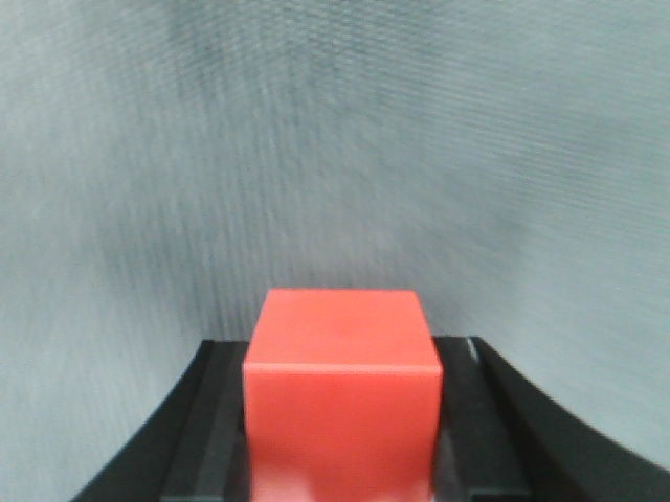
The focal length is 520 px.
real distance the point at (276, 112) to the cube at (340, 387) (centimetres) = 6.7
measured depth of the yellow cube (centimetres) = not in view
